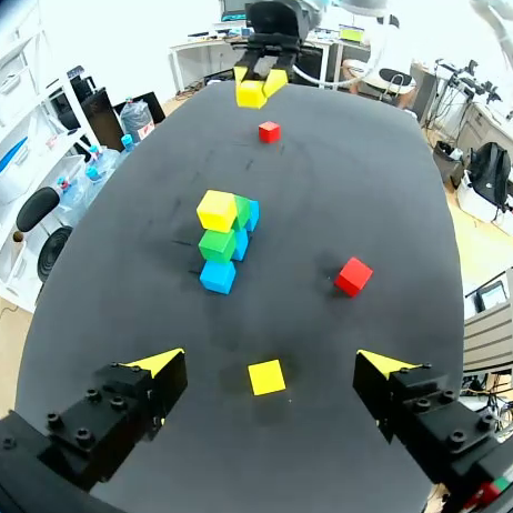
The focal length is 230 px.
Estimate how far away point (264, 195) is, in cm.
34.5
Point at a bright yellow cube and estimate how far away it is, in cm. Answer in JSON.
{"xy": [264, 374], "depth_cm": 20.9}
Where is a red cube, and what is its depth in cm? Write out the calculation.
Pixel: (355, 273)
Opposite edges: (343, 291), (363, 263)
Apparent size = sqrt((363 - 343)^2 + (291 - 263)^2) = 34 px
Physical size: about 4.1 cm
Depth = focal length * physical size / apparent size = 230 * 4.1 / 34 = 27.7 cm
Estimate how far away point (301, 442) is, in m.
0.200
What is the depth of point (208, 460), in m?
0.188
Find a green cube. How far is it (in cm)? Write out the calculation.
Pixel: (218, 245)
Opposite edges: (217, 231), (217, 261)
Apparent size = 261 - 231 = 30 px
Physical size: about 3.2 cm
Depth = focal length * physical size / apparent size = 230 * 3.2 / 30 = 24.5 cm
